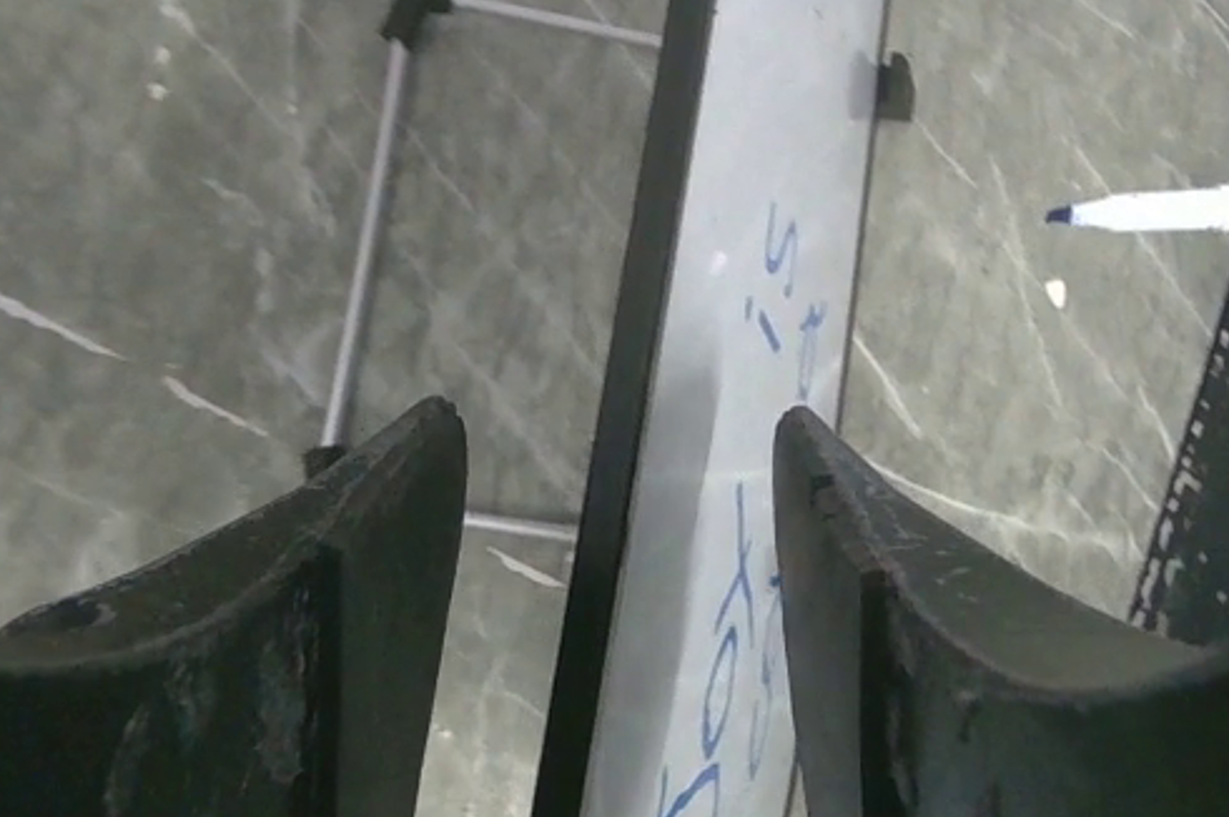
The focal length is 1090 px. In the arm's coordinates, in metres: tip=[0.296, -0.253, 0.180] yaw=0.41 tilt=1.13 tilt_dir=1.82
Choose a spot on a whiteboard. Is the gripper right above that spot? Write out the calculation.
Whiteboard: at (675, 735)
Going straight down, the gripper lands at: (617, 424)
Offset right in the picture ≈ 0.016 m
Offset up in the picture ≈ -0.045 m
Picture right, in the arm's axes = (cos(yaw), sin(yaw)) = (cos(0.41), sin(0.41)) = (0.917, 0.399)
Picture up, in the arm's axes = (-sin(yaw), cos(yaw)) = (-0.399, 0.917)
Move = offset right · picture right + offset up · picture up = 0.016 · (0.917, 0.399) + (-0.045) · (-0.399, 0.917) = (0.033, -0.035) m
Target = tip + move = (0.296, -0.253) + (0.033, -0.035) = (0.329, -0.288) m
Distance to move = √(0.033² + (-0.035)²) = 0.048 m
Lined up (within 0.02 m)? 0.048 ≥ 0.02, so no
